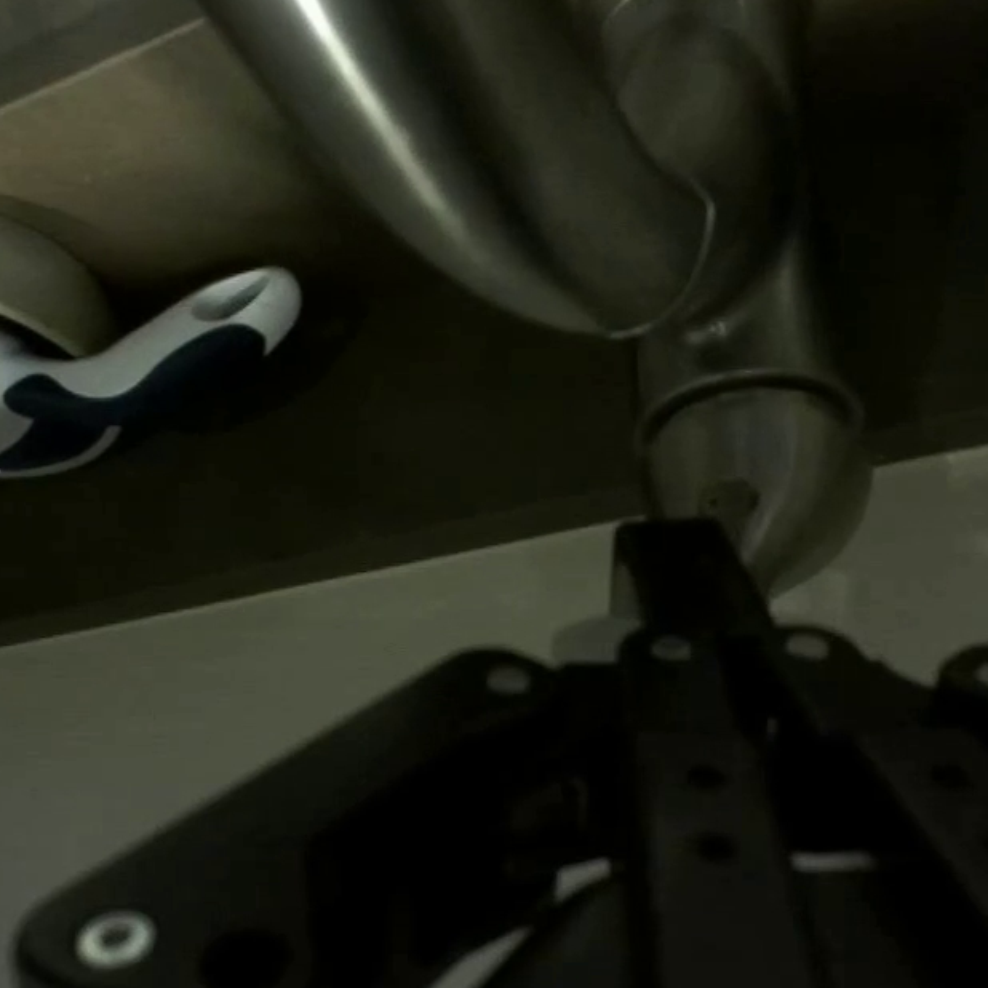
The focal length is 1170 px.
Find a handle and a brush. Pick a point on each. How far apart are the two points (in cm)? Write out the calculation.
Handle: pixel (200, 347), depth ≈ 38.6 cm
Brush: pixel (2, 411), depth ≈ 41.0 cm
Offset across the image ≈ 7.7 cm
Depth offset = 41.0 − 38.6 = 2.4 cm
Straight-line distance = √(offset across the image² + depth offset²) = √(7.7² + 2.4²) = 8.1 cm
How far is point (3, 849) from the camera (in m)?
0.438
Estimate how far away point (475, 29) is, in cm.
11.4
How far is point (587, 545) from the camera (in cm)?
38.2
